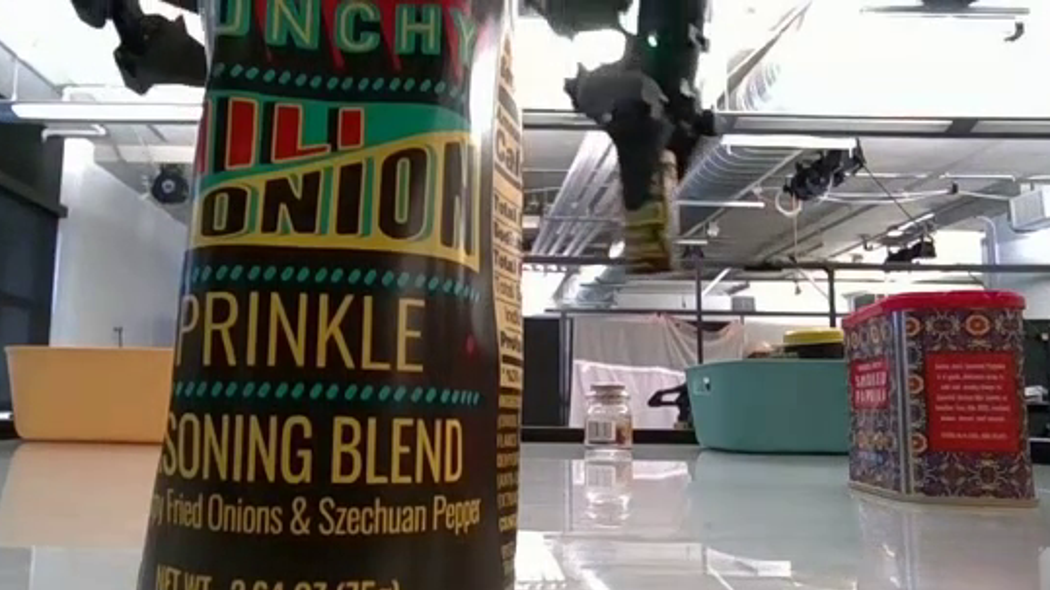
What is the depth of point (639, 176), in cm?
53.3
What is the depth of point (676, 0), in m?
0.507
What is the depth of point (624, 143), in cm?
53.4
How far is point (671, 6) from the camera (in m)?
0.508
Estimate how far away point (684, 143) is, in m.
0.564
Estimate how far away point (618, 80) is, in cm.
47.3
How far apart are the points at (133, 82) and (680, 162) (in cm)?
45.2
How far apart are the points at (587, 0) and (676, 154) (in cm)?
15.2
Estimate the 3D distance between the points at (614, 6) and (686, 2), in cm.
6.3
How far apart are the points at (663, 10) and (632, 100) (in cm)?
10.6
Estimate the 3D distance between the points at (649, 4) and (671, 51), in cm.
4.3
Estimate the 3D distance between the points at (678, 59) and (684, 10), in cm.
3.6
